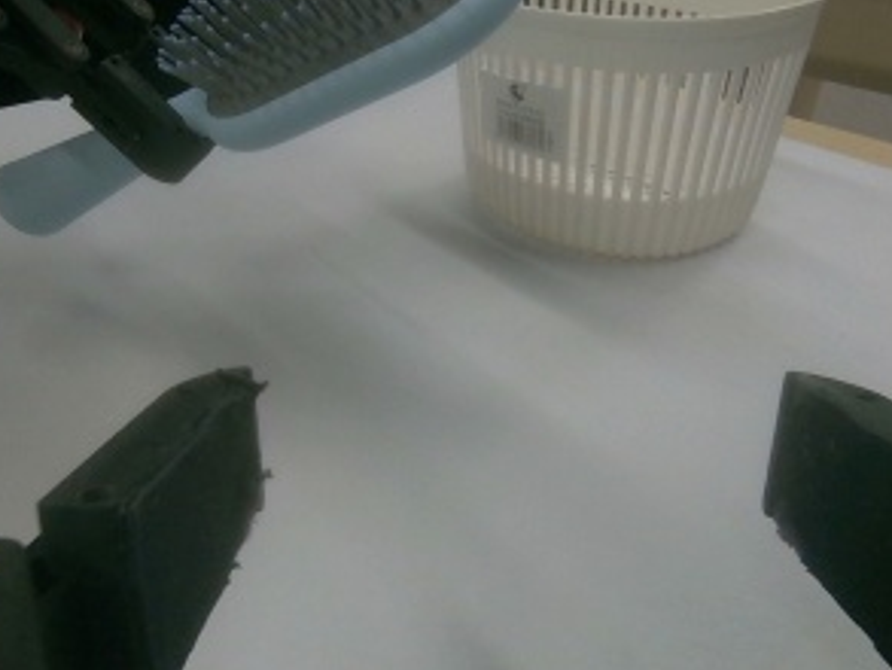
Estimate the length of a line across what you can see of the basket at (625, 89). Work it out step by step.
Real size ≈ 13.9 cm
Edge pixels: (464, 126), (780, 126)
Size in pixels = 780 − 464 = 316 px
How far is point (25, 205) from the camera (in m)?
0.242
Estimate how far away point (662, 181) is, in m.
0.280
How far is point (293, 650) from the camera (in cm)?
16.8
